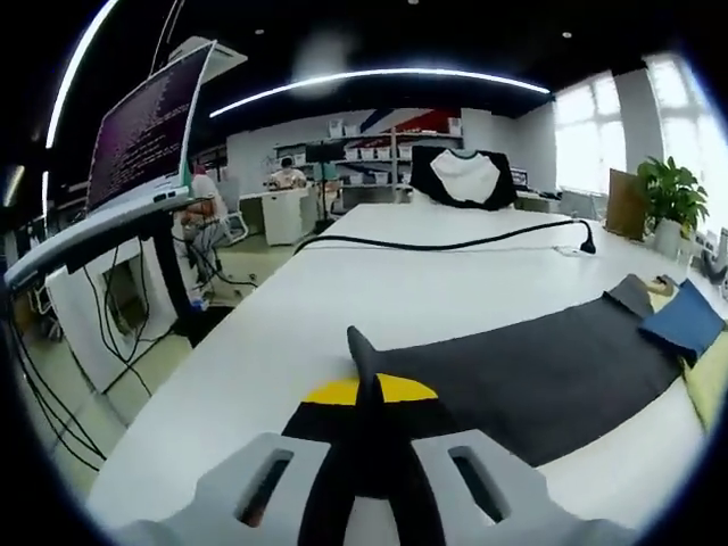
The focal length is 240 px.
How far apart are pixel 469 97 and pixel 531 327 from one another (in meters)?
5.539

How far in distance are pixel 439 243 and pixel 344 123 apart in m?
5.342

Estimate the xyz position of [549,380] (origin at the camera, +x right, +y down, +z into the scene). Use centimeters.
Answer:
(10.7, 6.7, 10.3)

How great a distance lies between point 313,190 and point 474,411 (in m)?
4.017

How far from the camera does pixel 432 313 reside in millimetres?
186

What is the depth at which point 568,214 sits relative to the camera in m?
2.231

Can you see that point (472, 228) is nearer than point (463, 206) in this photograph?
Yes

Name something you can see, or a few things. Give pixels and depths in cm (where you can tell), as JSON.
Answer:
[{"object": "monitor", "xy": [148, 125]}, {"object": "yellow-green template", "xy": [710, 381]}, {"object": "black cable", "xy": [433, 247]}, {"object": "black-and-white shirt", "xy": [463, 179], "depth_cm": 90.8}, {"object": "potted plant", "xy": [671, 199]}, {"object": "long white table", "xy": [341, 296], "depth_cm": 21.7}]

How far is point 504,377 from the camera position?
115 mm

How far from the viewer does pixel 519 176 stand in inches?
103.98

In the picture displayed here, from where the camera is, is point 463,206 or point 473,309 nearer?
point 473,309

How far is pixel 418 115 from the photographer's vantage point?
14.202 ft

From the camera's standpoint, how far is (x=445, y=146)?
4306mm

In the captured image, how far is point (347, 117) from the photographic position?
4.525 m

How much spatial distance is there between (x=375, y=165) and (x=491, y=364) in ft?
16.828

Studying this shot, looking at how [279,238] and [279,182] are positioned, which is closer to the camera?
[279,238]

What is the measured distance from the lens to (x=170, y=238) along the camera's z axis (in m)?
0.303

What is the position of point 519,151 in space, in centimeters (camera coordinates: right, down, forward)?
(323.7, -260.5, 407.8)
